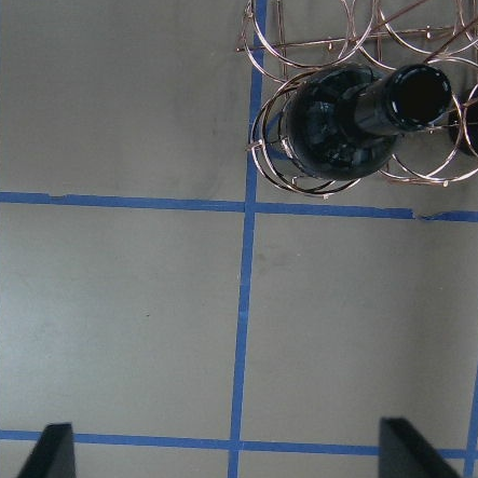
(1) Compared with the jaws, is the wine at [336, 131] on the left or the right?
Solution: right
(2) Figure out if the end effector must move up or down in its own image frame to point at the wine at [336, 131].
Solution: up
(3) Where along the depth axis is the wine at [336, 131], counting from the camera in cm?
Solution: about 29 cm
